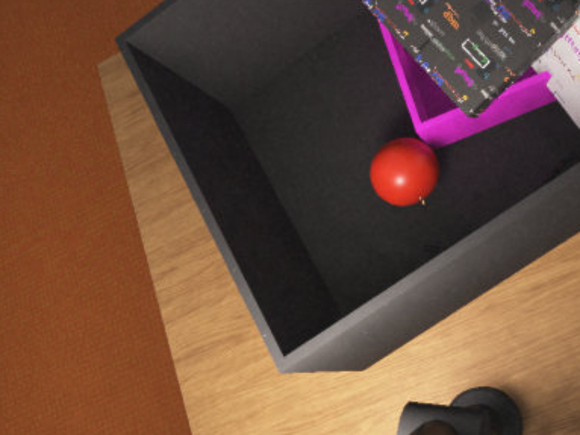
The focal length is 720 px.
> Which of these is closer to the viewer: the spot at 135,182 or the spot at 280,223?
the spot at 280,223
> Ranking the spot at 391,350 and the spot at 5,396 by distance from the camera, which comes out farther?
the spot at 5,396
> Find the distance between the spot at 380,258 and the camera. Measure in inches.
33.2 in
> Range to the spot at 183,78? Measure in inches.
34.6 in
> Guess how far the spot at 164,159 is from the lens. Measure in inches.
39.6 in
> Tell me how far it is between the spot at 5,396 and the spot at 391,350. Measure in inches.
60.4 in
